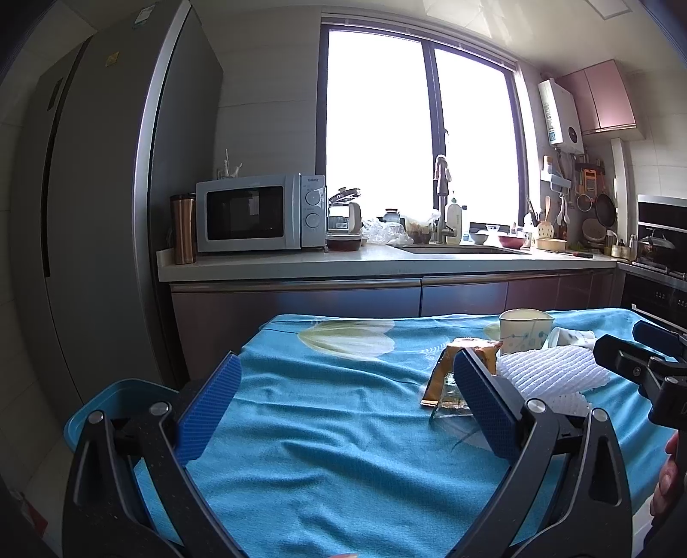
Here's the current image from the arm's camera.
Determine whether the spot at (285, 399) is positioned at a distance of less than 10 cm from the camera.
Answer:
no
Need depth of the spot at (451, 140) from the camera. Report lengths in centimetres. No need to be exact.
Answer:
135 cm
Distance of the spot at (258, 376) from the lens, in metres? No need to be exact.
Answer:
0.29 m
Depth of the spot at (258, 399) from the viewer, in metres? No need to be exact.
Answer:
0.26 m
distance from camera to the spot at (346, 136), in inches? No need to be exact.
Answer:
50 in
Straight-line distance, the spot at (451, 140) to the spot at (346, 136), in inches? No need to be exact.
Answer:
25 in
